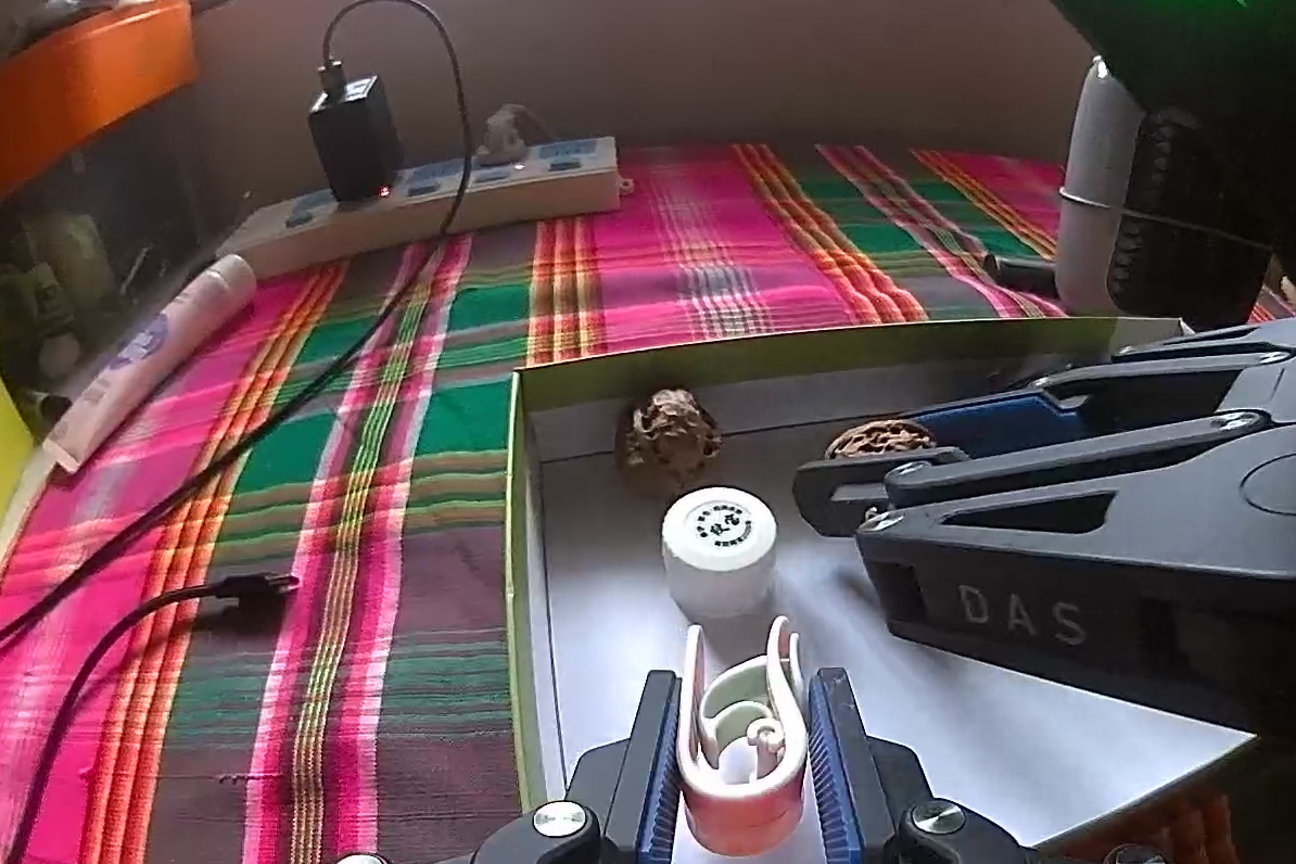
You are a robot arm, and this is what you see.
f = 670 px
Prompt: What does the white bottle cap at (718,533) measure across, in centimetres? Use a full sentence.
Response: A gripper closing on the white bottle cap at (718,533) needs an opening of about 2.5 cm.

Prompt: I want to know how far the tube at (223,289) is from the white bottle cap at (718,533). In centimetres, please. Use a full sentence.
Response: The segment joining the tube at (223,289) and the white bottle cap at (718,533) has a length of 30.6 cm.

Prompt: The white bottle cap at (718,533) — depth, in centimetres? Use a full sentence.
Response: The camera is separated from the white bottle cap at (718,533) by 15.4 cm.

